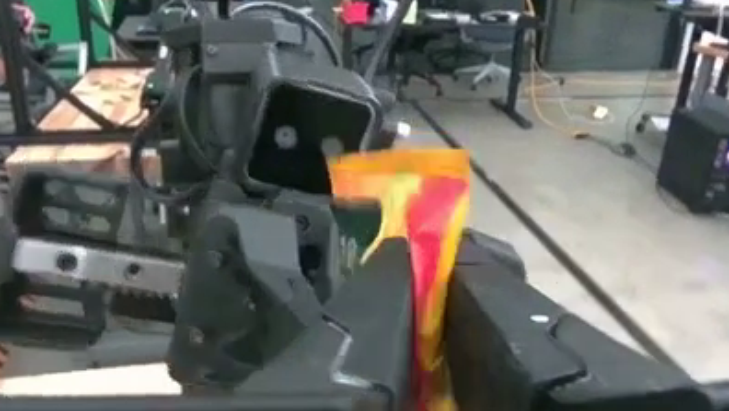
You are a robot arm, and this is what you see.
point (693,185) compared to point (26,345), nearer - Point (26,345).
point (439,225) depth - 9.8 centimetres.
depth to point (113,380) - 82.4 centimetres.
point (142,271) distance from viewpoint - 19.5 centimetres.
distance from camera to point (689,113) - 335.1 centimetres.
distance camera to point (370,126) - 22.9 centimetres.
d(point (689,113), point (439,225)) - 378.1 centimetres.
